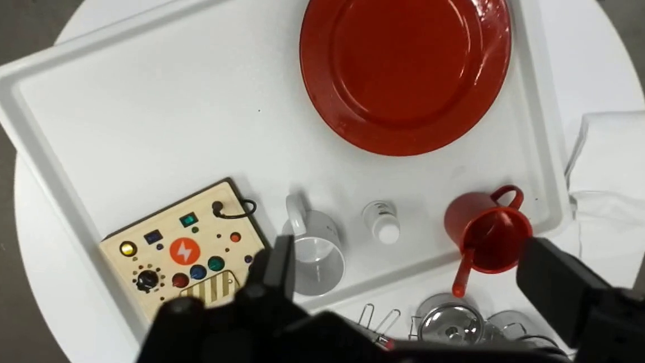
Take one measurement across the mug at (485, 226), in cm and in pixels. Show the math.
Actual span ~ 10.8 cm
Opposite edges: (479, 192), (494, 273)
Span in pixels = sqrt((494 - 479)**2 + (273 - 192)**2) = 82 px
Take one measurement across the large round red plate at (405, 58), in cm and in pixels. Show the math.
Actual span ~ 25.2 cm
Opposite edges: (303, 77), (504, 77)
Span in pixels = 504 - 303 = 201 px
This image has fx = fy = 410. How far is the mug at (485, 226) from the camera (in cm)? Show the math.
Distance = focal length * actual span / span in pixels = 410 * 10.8 / 82 = 54.0 cm
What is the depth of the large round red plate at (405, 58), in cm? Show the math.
Distance = focal length * actual span / span in pixels = 410 * 25.2 / 201 = 51.4 cm
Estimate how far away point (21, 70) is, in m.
0.497
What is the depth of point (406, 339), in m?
0.641
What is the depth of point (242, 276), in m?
0.565
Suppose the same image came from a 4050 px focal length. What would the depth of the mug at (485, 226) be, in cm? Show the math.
Distance = focal length * actual span / span in pixels = 4050 * 10.8 / 82 = 533.4 cm
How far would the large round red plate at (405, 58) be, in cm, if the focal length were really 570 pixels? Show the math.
Distance = focal length * actual span / span in pixels = 570 * 25.2 / 201 = 71.5 cm
